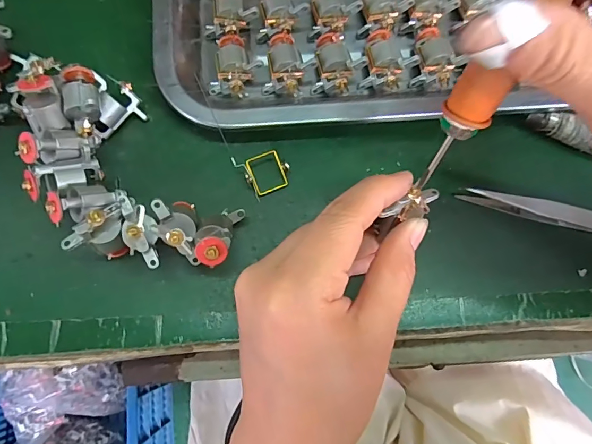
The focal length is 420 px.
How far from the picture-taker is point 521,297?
0.21m

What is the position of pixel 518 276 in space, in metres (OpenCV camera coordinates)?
(0.114, 0.028, 0.215)

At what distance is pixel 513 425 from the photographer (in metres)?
0.35

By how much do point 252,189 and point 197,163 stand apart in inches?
1.37

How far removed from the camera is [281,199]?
8.81 inches

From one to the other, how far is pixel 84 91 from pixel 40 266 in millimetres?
90

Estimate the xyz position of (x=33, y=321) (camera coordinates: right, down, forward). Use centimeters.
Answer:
(-12.7, 4.8, 20.2)

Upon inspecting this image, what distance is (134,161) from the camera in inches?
8.93

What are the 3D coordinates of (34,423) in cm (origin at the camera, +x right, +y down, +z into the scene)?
(-48.9, 37.6, 78.2)

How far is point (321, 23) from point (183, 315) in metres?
0.18

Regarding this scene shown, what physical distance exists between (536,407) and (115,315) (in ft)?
1.11

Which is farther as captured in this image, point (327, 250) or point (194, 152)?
point (194, 152)

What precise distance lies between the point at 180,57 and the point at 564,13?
0.664ft

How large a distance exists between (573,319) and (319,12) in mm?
213

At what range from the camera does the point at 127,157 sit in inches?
8.94

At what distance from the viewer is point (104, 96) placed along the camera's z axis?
0.712ft

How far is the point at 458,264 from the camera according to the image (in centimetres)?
21.5

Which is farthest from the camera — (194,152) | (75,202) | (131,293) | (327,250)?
(194,152)

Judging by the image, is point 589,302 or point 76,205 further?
point 589,302

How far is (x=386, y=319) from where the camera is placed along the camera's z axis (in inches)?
6.40

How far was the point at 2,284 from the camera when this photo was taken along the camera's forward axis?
0.21m

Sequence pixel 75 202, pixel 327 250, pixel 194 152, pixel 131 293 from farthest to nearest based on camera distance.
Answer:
pixel 194 152 → pixel 131 293 → pixel 75 202 → pixel 327 250
